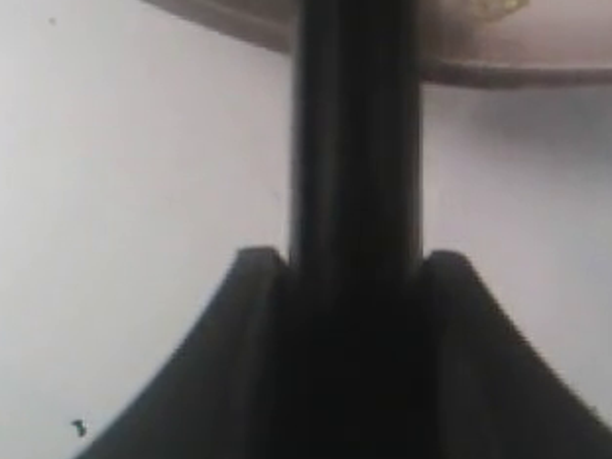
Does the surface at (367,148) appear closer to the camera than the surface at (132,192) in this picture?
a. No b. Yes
b
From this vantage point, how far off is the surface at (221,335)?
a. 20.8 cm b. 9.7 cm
b
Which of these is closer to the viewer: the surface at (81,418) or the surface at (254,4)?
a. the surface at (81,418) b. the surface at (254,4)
b
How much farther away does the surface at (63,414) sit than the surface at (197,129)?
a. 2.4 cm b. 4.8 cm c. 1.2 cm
a
